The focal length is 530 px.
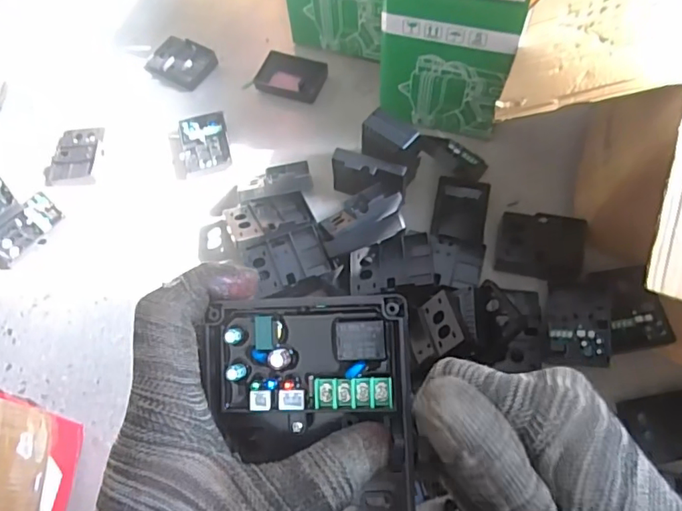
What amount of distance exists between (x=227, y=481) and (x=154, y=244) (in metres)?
0.74

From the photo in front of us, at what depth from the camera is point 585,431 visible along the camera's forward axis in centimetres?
19.5

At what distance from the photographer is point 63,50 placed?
41.49 inches

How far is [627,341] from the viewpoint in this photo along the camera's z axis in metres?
0.76

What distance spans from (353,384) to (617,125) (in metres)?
0.69

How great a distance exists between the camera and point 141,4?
3.719ft

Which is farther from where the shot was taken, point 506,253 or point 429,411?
point 506,253

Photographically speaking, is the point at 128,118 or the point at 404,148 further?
the point at 128,118

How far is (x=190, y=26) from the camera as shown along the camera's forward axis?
1.10 m

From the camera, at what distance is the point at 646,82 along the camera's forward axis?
58.9 cm

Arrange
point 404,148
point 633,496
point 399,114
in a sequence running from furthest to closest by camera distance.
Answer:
point 399,114 > point 404,148 > point 633,496

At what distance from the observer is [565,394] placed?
0.667 feet

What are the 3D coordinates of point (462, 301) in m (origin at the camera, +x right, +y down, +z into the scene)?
(0.165, 0.062, 0.718)

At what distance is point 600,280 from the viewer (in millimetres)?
782

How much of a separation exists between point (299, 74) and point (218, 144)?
20.5 cm

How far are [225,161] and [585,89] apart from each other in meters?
0.58

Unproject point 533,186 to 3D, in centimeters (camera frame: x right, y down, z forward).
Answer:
(32.7, -11.6, 89.9)

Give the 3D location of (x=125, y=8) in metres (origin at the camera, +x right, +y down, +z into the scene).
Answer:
(-0.457, -0.524, 1.124)

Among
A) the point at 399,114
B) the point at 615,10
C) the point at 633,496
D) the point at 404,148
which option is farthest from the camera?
the point at 399,114

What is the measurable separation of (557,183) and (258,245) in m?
0.51

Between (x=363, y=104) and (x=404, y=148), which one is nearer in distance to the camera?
(x=404, y=148)

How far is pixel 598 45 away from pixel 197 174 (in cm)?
64.0

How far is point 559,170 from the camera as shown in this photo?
0.91 meters
